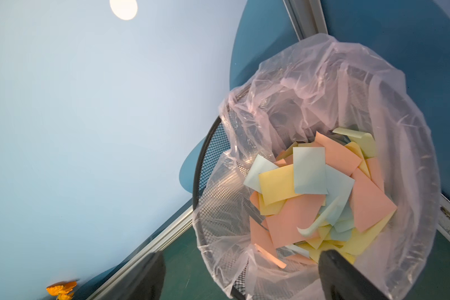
L/R of the pink sticky note at (370, 204) w.r.t. gripper: right
the pink sticky note at (370, 204) forward separation from the jaw tips along the gripper's axis (centimetres): 13
